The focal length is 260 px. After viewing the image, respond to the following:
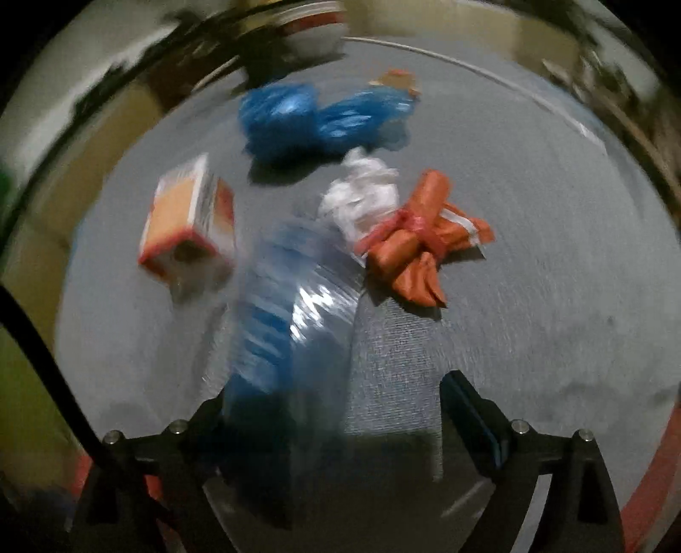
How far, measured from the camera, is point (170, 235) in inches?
4.60

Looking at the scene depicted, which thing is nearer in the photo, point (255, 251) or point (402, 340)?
point (402, 340)

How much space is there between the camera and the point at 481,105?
0.617 feet

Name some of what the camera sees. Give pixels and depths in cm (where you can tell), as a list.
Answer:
- blue plastic bag (316, 115): 14.3 cm
- clear plastic tray (293, 306)
- orange-and-white box (187, 220): 11.9 cm

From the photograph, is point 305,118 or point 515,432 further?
point 305,118

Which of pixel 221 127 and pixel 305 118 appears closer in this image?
pixel 305 118

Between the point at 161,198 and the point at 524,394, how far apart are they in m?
0.244

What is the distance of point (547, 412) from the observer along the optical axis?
95mm

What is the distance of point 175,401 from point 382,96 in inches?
10.23

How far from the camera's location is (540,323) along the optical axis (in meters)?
0.112

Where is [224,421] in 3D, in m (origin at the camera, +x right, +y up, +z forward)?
(-0.045, -0.046, 0.084)

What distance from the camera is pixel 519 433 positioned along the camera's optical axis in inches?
2.38

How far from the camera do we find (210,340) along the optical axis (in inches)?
5.61

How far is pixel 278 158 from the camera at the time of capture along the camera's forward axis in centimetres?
17.5

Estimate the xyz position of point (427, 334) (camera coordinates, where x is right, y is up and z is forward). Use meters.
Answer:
(0.042, -0.018, 0.124)

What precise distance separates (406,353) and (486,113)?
24.7 cm

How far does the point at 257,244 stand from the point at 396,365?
112 mm

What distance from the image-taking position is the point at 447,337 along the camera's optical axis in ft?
0.398
